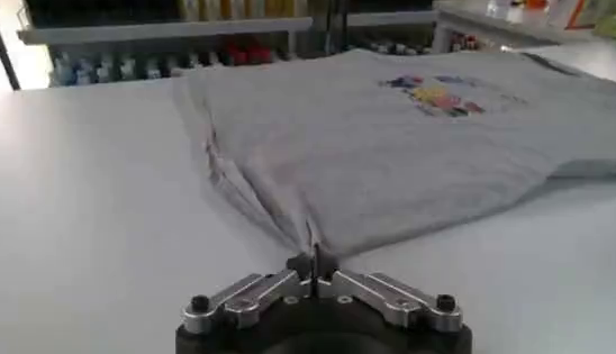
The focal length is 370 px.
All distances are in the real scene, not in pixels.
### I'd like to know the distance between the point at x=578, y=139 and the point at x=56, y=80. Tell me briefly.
That's roughly 134.9 cm.

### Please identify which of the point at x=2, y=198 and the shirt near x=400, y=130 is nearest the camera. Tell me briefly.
The point at x=2, y=198 is closer.

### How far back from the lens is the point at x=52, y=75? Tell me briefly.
I'd estimate 114.1 cm.

